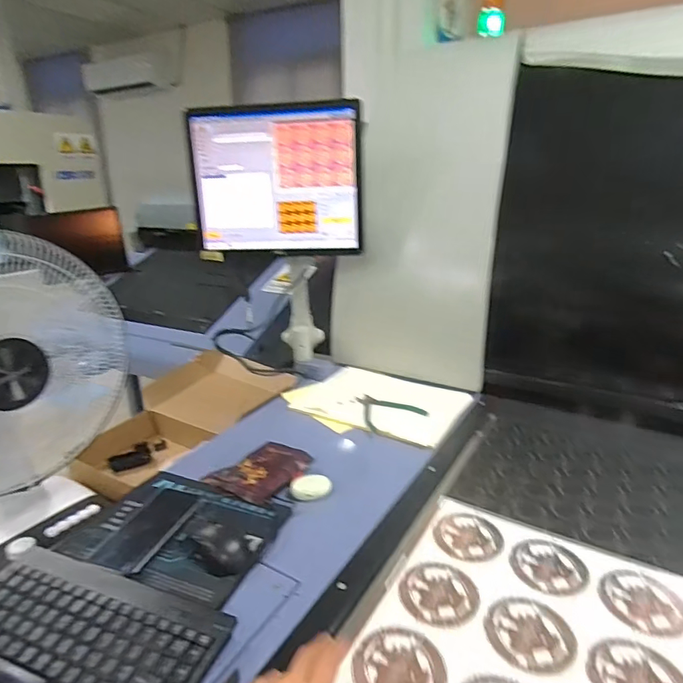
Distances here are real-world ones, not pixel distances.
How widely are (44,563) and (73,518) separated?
47.7cm

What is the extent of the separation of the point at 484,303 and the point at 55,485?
1.098 metres

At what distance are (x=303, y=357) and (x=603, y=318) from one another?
1.285 metres

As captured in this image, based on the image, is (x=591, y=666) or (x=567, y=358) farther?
(x=567, y=358)

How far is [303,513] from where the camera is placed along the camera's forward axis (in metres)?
0.690

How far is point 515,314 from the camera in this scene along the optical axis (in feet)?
6.641

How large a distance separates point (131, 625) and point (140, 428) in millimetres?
997

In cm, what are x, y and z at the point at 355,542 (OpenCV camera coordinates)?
(1.8, 26.2, 62.7)

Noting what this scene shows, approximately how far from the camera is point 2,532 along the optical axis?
38.39 inches

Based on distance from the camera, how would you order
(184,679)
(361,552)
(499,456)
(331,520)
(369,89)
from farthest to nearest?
1. (369,89)
2. (499,456)
3. (331,520)
4. (361,552)
5. (184,679)

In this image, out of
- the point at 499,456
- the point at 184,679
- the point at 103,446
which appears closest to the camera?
the point at 184,679

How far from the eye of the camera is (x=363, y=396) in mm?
1008

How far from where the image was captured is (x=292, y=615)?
1.740 feet

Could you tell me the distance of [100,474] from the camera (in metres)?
1.221

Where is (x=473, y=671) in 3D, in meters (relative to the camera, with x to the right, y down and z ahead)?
(0.127, 0.318, 0.464)

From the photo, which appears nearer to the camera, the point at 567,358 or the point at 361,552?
the point at 361,552

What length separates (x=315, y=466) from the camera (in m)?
0.807

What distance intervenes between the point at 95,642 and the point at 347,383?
678mm

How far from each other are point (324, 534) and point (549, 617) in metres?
0.279

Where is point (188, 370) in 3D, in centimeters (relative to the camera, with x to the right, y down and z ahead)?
(-51.0, 9.7, 160.8)

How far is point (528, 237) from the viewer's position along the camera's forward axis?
1924 millimetres

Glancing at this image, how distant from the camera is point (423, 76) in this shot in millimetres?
1676

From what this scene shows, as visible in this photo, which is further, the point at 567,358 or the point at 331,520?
the point at 567,358
